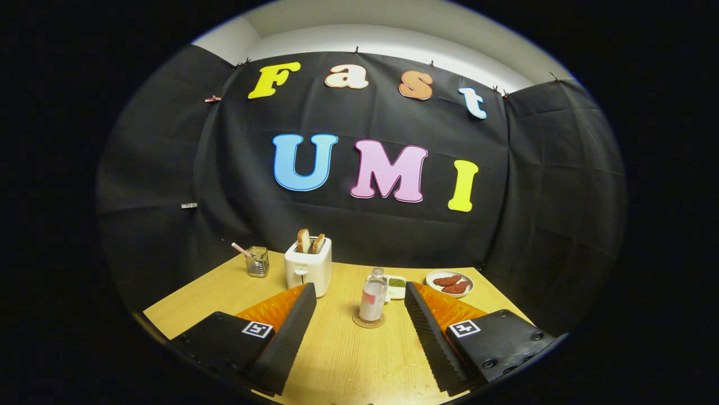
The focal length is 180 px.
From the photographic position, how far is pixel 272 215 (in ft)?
2.540

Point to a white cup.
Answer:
(395, 286)

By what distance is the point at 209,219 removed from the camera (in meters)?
0.727

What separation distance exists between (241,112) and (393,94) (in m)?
0.818

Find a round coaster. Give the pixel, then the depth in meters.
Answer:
[368, 321], 0.387 meters

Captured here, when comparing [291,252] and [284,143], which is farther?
[284,143]

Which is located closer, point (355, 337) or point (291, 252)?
point (355, 337)

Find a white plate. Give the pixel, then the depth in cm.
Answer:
[449,283], 58.5 cm

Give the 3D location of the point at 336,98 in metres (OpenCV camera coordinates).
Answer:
(-0.135, -0.631, 0.742)

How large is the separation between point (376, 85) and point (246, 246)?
115.9 cm

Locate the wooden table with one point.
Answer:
[343, 359]

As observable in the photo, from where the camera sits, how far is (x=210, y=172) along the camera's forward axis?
703 mm

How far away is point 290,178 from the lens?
76.8 cm

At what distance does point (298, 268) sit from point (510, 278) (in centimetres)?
120.7

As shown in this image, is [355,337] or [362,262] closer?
[355,337]

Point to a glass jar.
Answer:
(258, 262)

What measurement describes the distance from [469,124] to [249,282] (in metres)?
1.351

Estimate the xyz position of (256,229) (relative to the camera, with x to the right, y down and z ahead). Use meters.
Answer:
(-0.517, 0.106, 0.774)

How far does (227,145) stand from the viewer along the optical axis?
0.700 m

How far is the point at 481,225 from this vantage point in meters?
0.917

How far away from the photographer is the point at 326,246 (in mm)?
568

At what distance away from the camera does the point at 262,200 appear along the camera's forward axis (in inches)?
29.89

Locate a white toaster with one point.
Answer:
(308, 269)
